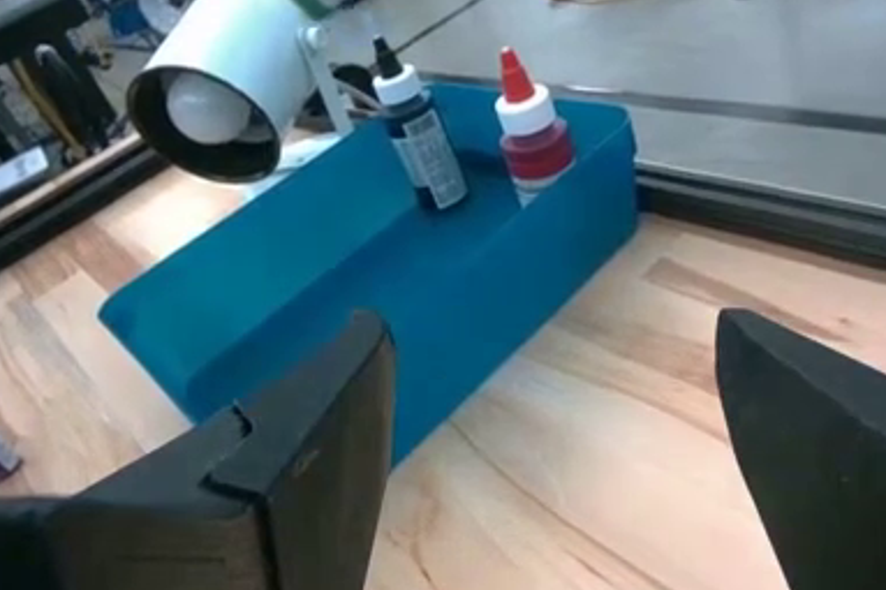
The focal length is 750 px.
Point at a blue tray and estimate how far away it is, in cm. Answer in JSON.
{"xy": [331, 248], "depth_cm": 48.2}
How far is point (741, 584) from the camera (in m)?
0.244
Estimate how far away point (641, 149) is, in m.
2.207
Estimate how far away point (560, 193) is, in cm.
35.7
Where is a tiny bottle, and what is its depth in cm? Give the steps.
Location: (415, 123)
Endpoints: (375, 41), (450, 204)
Apparent size = sqrt((450 - 375)^2 + (204 - 41)^2) = 179 px
Real size ≈ 11.5 cm
Distance from the camera = focal length * real size / apparent size = 750 * 11.5 / 179 = 48.2 cm
